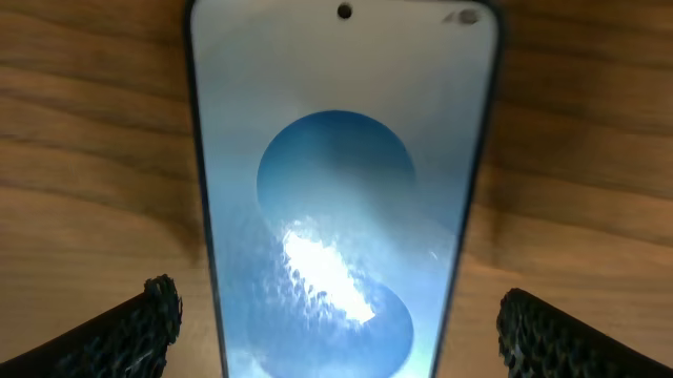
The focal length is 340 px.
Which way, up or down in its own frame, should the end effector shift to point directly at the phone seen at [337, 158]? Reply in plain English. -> Shift up.
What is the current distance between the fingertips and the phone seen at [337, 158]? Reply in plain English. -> 42 millimeters.
